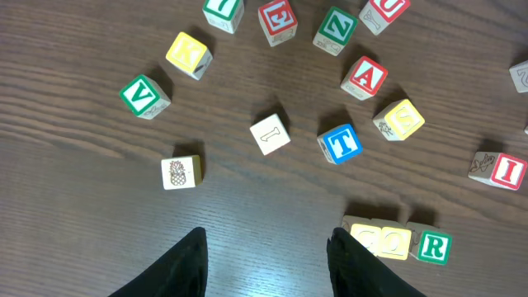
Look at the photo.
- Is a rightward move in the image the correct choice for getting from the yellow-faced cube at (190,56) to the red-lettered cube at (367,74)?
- yes
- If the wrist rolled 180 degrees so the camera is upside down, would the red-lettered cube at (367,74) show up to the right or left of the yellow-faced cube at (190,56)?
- left
